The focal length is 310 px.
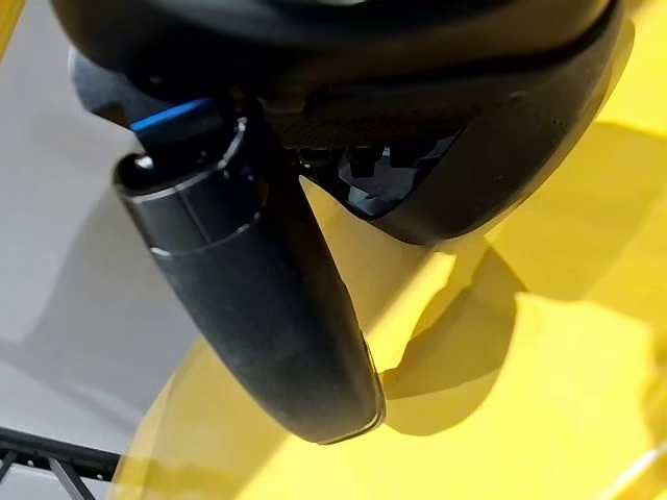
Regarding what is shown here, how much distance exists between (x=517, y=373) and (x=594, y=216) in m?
0.06

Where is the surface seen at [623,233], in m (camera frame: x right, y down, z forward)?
(0.086, -0.007, 0.094)

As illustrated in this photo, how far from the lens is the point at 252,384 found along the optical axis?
72 mm

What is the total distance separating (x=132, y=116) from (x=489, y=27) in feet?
0.19

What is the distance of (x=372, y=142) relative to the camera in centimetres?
6.8

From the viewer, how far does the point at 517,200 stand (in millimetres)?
117

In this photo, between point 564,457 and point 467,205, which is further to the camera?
point 467,205

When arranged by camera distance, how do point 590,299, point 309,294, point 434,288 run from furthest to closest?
point 434,288 > point 590,299 > point 309,294

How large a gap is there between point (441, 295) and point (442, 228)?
2.7 cm

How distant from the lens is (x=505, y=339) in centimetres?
10.5

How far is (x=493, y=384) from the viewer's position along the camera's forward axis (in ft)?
0.34

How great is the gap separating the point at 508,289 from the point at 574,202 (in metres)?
0.04

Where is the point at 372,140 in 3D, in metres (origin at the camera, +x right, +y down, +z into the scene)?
(0.008, -0.025, 0.067)

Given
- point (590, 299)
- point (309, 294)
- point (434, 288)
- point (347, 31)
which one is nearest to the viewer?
point (347, 31)

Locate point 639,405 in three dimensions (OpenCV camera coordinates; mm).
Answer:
(74, 36, 76)

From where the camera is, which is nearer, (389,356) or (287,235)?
(287,235)

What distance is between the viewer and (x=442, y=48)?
47mm

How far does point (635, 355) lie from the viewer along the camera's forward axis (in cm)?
8.0

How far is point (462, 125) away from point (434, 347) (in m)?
0.09

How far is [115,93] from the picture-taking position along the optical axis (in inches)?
2.10

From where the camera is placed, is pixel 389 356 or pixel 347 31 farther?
pixel 389 356

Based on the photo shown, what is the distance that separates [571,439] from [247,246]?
3.80 inches

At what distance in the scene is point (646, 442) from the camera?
72mm
